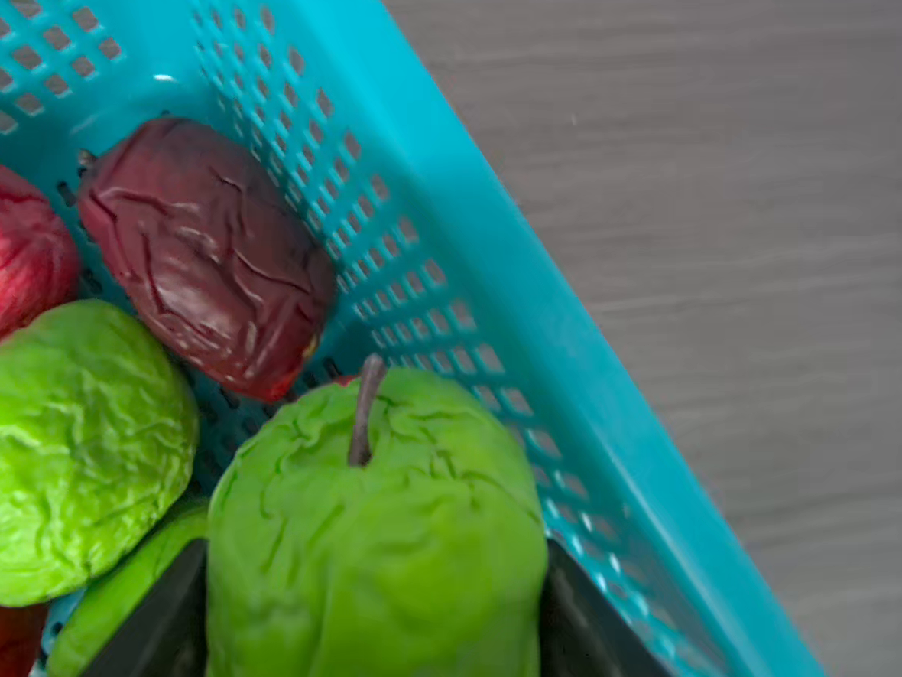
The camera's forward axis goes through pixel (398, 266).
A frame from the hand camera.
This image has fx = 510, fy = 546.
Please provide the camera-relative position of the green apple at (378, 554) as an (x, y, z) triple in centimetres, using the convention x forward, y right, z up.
7.1, -0.1, -3.7
